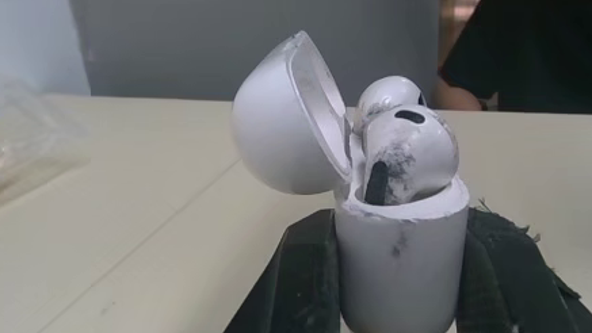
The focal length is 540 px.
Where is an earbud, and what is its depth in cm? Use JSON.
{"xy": [412, 150], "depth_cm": 7.8}
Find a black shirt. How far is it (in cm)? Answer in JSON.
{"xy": [550, 43], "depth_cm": 86.6}
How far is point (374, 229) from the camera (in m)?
0.074
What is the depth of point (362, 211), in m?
0.074
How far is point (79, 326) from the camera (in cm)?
28.4
